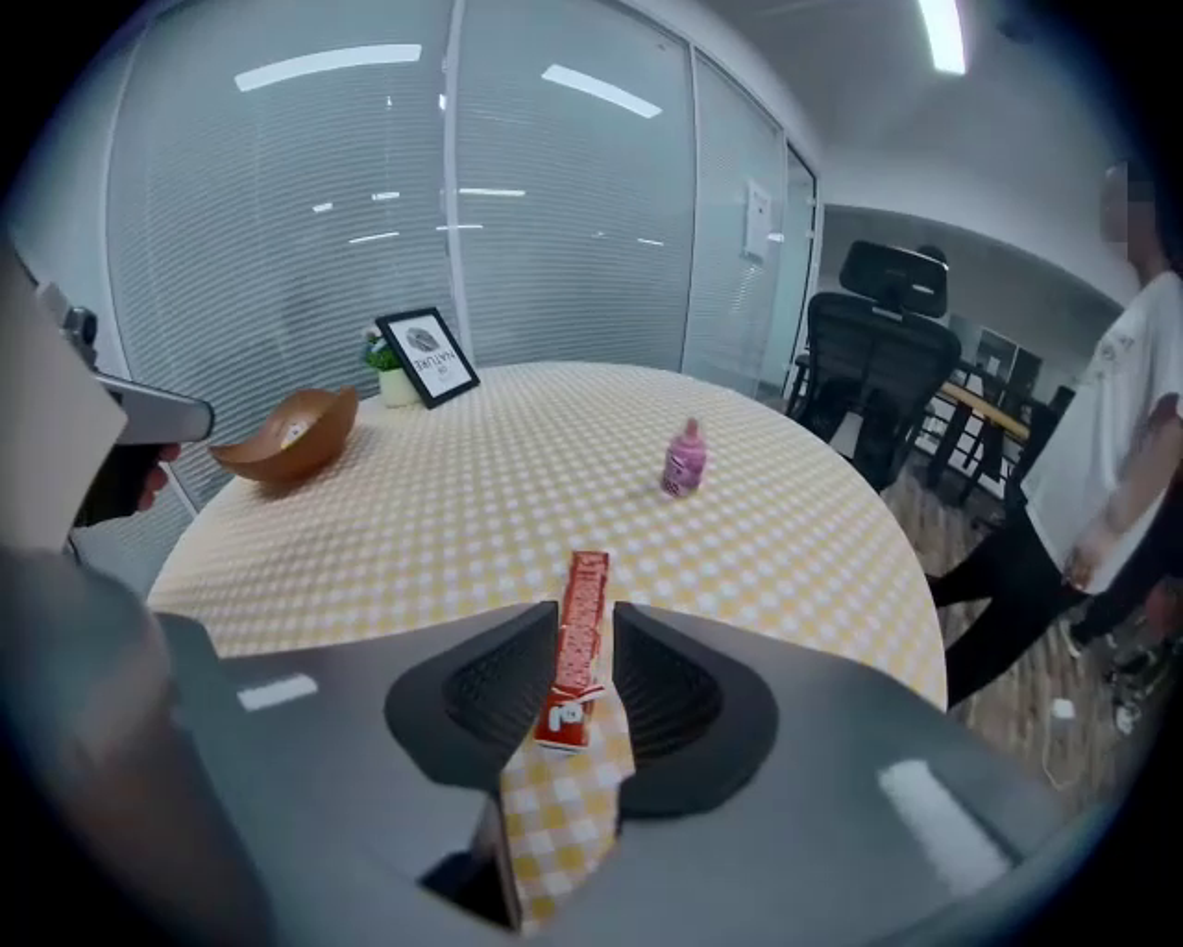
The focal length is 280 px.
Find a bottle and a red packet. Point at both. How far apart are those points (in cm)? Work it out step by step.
Bottle: at (688, 448), depth ≈ 22.9 cm
Red packet: at (564, 718), depth ≈ 11.2 cm
Gap in the image plane ≈ 17.3 cm
Depth gap = 22.9 - 11.2 = 11.7 cm
Distance = √(gap in the image plane² + depth gap²) = √(17.3² + 11.7²) = 20.9 cm
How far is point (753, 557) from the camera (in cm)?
18.9
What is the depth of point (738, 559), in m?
0.188
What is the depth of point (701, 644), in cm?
6.8
